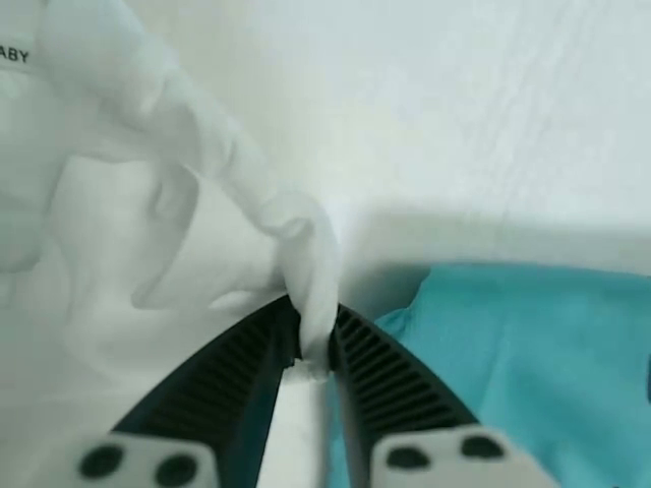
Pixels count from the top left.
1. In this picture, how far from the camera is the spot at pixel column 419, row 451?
About 0.075 meters
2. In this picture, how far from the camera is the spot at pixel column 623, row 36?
About 0.129 meters
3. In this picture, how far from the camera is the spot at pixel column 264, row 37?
About 0.128 meters
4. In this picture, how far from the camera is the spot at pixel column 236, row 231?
About 0.140 meters
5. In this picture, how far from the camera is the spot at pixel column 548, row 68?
About 0.132 meters
